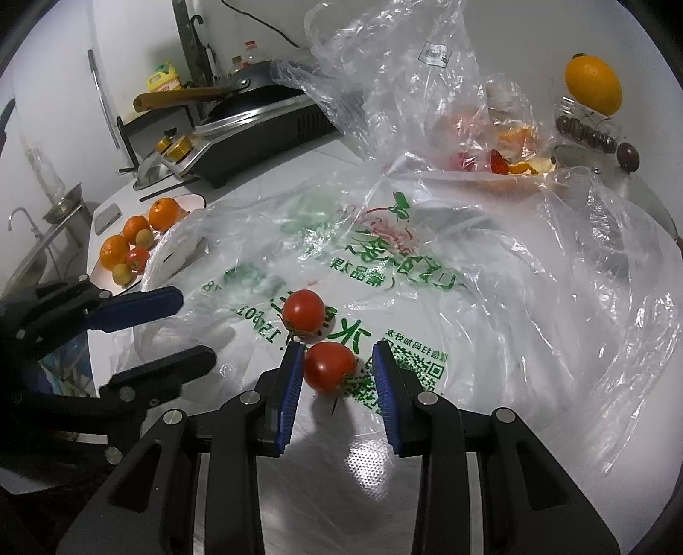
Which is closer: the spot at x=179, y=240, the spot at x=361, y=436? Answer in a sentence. In the comparison between the spot at x=179, y=240 and the spot at x=361, y=436, the closer to the camera is the spot at x=361, y=436.
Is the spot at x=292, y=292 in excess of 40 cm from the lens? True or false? False.
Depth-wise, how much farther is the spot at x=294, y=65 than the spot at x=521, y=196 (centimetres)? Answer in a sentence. Behind the spot at x=521, y=196, at a greater camera distance, sits the spot at x=294, y=65, by 24.6 cm.
